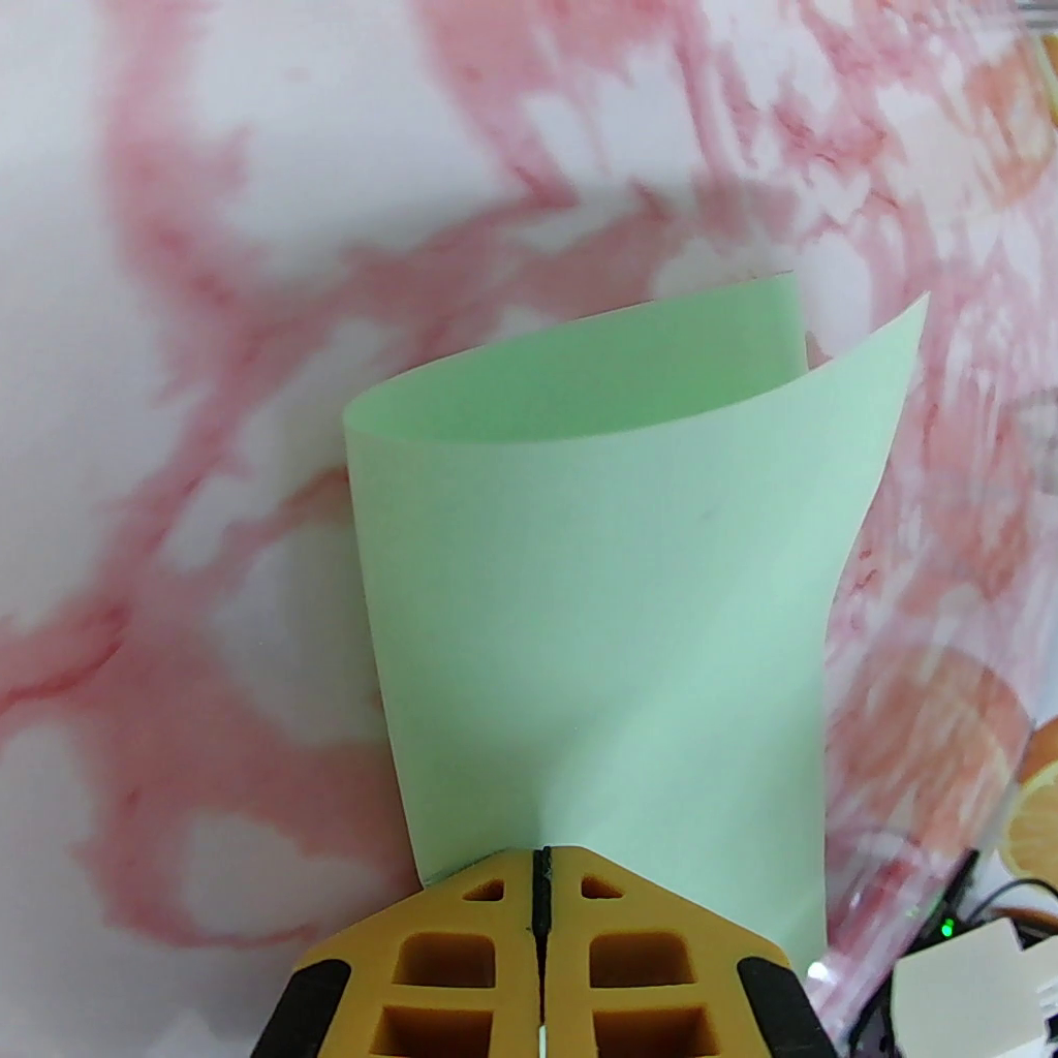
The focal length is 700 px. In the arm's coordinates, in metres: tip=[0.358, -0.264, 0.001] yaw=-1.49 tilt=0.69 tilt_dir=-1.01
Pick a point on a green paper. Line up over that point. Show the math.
Green paper: at (609, 516)
Where the gripper would land: (499, 854)
Error right in the image ~ 0.014 m
Error up in the image ~ 0.048 m
Image right, in the arm's axes = (cos(yaw), sin(yaw)) = (cos(-1.49), sin(-1.49)) = (0.081, -0.997)
Image up, in the arm's axes = (-sin(yaw), cos(yaw)) = (0.997, 0.081)
Move = error right * image right + error up * image up = 0.014 * (0.081, -0.997) + 0.048 * (0.997, 0.081) = (0.049, -0.010) m
Target = tip + move = (0.358, -0.264) + (0.049, -0.010) = (0.407, -0.274) m
Distance to move = sqrt(0.049**2 + (-0.010)**2) = 0.050 m
Lined up to begin with (within 0.02 m)? 0.050 >= 0.02, so no
